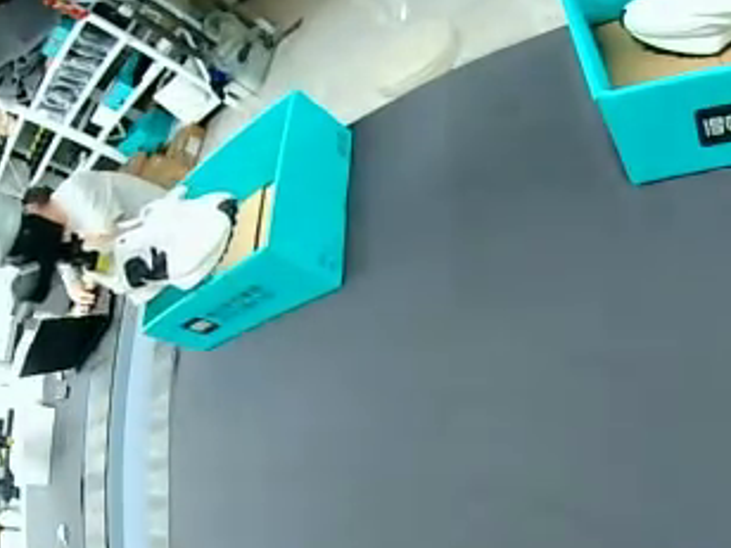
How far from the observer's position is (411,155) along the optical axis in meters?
0.716

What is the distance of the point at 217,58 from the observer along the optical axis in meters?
3.248

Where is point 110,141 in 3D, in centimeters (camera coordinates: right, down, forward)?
(-228.3, -128.5, 392.4)

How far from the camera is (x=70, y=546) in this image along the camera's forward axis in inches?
50.10

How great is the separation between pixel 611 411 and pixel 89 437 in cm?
144.9

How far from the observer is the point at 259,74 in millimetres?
3405

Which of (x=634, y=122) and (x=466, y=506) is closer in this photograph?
(x=634, y=122)

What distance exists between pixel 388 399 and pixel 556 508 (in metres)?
0.240

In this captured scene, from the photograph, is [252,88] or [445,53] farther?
[252,88]

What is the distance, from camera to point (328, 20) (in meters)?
3.204

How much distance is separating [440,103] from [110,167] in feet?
13.919

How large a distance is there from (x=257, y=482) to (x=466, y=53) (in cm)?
195.7

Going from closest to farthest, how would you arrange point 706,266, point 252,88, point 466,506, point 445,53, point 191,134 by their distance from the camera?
point 706,266
point 466,506
point 445,53
point 252,88
point 191,134

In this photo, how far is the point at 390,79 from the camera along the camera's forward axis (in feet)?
4.950

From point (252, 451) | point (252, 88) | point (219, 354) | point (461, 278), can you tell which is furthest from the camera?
point (252, 88)

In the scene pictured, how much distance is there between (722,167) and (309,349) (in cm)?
56.7

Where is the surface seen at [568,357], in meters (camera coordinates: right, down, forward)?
(0.194, 0.076, 0.446)

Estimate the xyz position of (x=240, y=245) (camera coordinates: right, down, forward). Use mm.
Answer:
(-236, -62, 931)

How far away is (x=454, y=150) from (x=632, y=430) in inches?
17.11

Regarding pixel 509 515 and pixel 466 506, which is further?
pixel 466 506

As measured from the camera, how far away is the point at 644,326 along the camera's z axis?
1.338ft

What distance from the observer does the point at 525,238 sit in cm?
53.2

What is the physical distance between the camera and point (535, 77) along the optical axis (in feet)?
2.059
